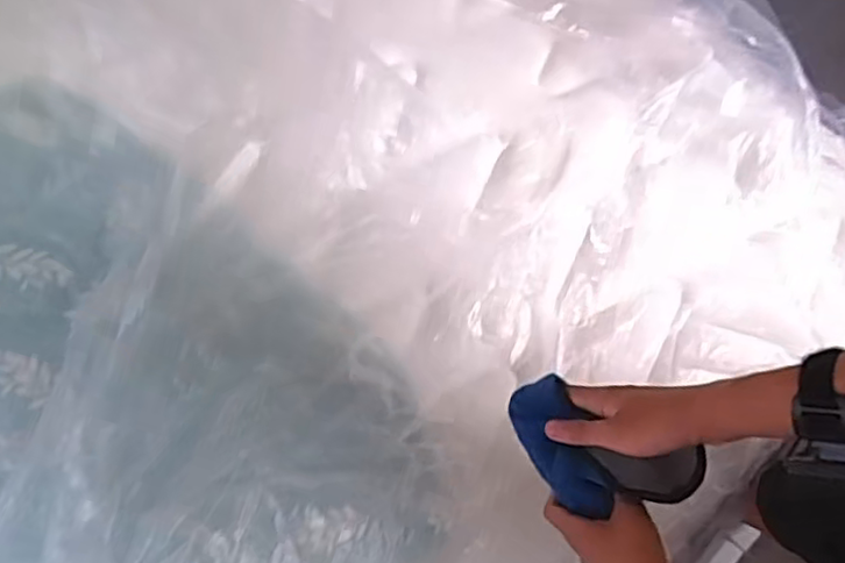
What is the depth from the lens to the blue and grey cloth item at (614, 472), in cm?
63.8
